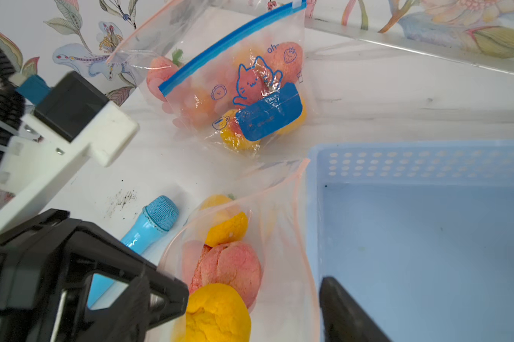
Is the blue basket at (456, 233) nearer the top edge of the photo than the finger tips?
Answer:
Yes.
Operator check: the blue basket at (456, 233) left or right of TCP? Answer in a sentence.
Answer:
To reach the blue basket at (456, 233), the hand has to go right.
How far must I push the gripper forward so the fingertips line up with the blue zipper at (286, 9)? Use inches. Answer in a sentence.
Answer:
Along the gripper's pointing direction, the blue zipper at (286, 9) lies ahead of the fingertips by 12.8 in.
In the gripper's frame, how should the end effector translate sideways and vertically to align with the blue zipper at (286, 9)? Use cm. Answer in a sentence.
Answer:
In the tool frame, pointing the fingers straight at the blue zipper at (286, 9) calls for a shift of 7.2 cm right and 9.2 cm up.
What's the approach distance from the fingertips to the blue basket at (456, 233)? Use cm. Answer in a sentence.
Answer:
For the fingertips to be even with the blue basket at (456, 233), the arm must advance 15.1 cm.
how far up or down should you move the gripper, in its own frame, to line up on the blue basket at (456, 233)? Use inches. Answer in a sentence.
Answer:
In the end effector's frame, the vertical correction needed to align with the blue basket at (456, 233) is 4.5 in down.
